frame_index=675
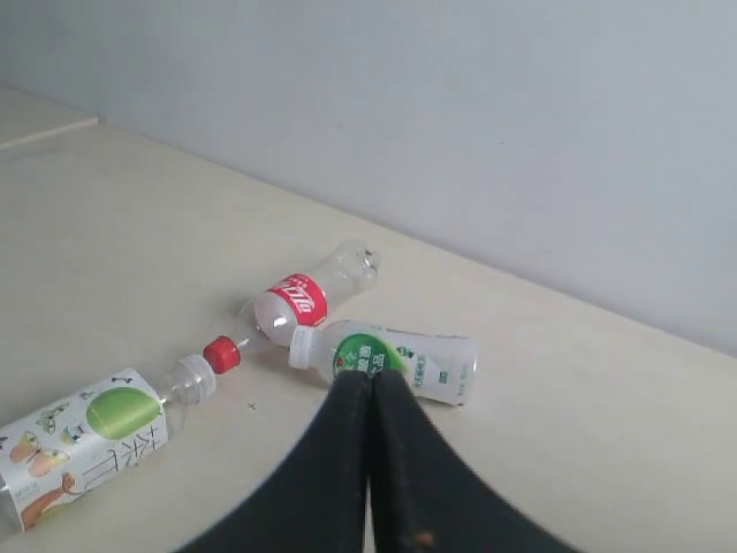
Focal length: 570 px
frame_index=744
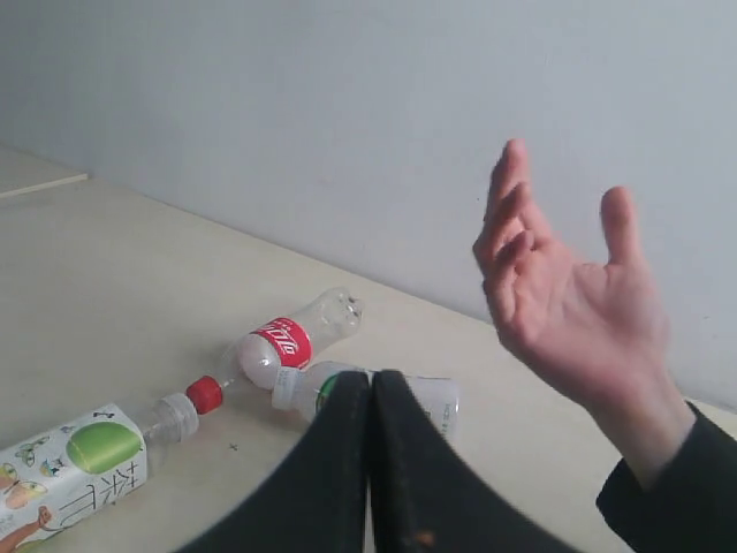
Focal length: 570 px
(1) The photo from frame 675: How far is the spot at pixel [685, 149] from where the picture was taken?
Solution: 22.3 inches
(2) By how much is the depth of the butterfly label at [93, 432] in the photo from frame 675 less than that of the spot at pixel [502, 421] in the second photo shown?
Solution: 6.8 inches
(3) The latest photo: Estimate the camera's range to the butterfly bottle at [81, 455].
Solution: 16.4 inches
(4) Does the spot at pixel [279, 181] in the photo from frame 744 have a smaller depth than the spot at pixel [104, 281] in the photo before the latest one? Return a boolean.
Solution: false
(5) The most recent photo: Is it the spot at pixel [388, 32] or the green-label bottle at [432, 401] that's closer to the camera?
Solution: the green-label bottle at [432, 401]
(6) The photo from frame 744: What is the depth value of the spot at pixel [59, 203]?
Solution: 37.1 inches
